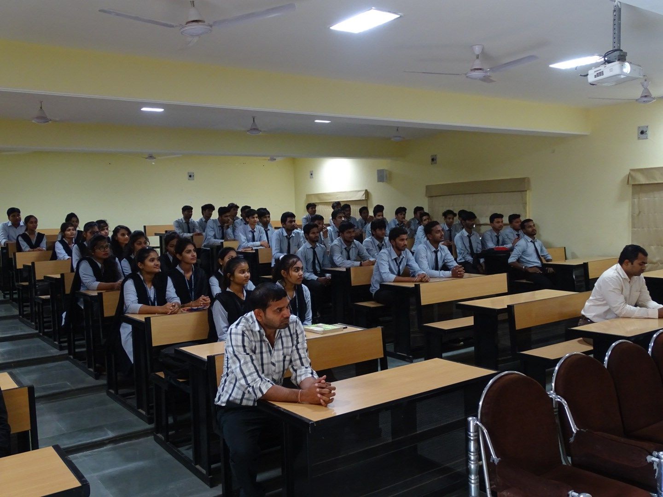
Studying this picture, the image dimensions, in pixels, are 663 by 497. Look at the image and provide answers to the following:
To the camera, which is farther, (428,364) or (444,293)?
(444,293)

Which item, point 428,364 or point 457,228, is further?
point 457,228

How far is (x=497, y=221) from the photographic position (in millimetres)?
9000

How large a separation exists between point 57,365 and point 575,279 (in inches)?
243

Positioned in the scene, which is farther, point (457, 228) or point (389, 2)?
point (457, 228)

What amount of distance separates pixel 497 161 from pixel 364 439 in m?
8.02

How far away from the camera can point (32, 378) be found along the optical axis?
5.02 meters

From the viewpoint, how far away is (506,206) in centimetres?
977

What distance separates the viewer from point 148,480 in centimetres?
324

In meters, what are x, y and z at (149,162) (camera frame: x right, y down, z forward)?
(-3.89, -1.84, 12.55)

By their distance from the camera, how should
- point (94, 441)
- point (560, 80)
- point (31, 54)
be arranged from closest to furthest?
point (94, 441) → point (31, 54) → point (560, 80)

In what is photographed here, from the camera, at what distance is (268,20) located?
425cm

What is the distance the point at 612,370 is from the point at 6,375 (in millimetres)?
2793

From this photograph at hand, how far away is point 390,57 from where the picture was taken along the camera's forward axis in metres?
5.39

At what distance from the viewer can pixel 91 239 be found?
555 cm

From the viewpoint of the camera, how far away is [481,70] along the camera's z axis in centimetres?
509

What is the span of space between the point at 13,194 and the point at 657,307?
11065mm

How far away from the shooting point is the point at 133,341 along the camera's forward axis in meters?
4.14

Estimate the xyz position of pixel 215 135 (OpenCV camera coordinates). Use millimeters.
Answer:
(-1939, -1892, 9805)

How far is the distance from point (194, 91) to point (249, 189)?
8413 millimetres

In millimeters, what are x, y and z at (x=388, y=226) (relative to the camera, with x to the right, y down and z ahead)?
(1082, -413, 11102)

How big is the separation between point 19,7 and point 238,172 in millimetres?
9899

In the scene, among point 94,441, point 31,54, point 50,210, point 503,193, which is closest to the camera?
point 94,441
